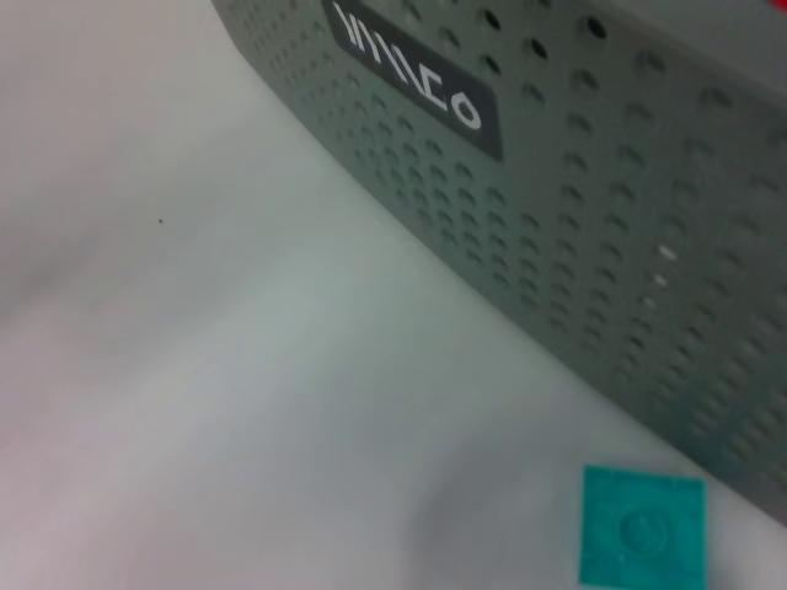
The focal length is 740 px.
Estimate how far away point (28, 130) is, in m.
0.309
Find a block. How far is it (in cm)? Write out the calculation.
Position in the image: (642, 527)
Edges: (581, 526), (706, 531)
Size in the image = sqrt((706 - 581)^2 + (531 - 526)^2) = 125 px
Physical size: about 3.1 cm
Depth = focal length * physical size / size in the image = 740 * 3.1 / 125 = 18.4 cm
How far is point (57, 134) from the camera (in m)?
0.306
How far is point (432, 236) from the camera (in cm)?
22.8
